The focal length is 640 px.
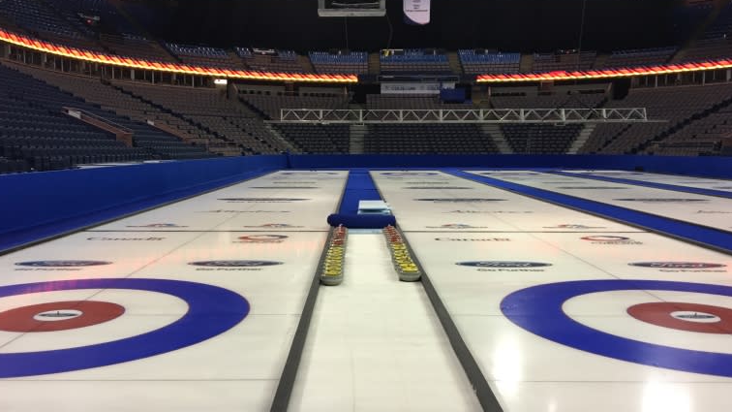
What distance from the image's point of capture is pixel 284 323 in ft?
15.0

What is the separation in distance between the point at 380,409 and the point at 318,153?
40.1 m

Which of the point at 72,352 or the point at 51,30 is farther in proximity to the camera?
the point at 51,30

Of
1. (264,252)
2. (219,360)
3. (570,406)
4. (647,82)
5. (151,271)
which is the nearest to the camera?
(570,406)

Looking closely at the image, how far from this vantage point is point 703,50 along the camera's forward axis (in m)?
43.0

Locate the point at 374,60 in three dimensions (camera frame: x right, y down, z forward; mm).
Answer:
(671, -11854, 52184)

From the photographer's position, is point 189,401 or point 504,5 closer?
point 189,401

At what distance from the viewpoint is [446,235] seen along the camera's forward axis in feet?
30.0

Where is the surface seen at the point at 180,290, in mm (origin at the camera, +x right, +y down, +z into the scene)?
(-1609, 731, 5561)

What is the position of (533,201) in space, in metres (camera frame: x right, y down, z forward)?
(3.92, -0.11, 14.88)

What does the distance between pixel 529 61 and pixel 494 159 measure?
14674 millimetres

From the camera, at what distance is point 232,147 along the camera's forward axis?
3739 cm

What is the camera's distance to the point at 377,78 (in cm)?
4996

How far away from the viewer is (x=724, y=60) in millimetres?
40861

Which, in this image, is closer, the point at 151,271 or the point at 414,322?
the point at 414,322

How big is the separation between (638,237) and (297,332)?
251 inches

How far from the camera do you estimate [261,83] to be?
50.5 m

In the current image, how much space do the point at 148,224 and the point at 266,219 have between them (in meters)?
1.96

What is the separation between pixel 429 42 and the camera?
52.7 m

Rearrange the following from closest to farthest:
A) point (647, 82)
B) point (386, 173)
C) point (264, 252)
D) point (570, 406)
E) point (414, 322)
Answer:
point (570, 406)
point (414, 322)
point (264, 252)
point (386, 173)
point (647, 82)

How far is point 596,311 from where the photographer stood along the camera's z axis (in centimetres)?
484

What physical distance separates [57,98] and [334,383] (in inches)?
1036

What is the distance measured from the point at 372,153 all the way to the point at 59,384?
38607mm
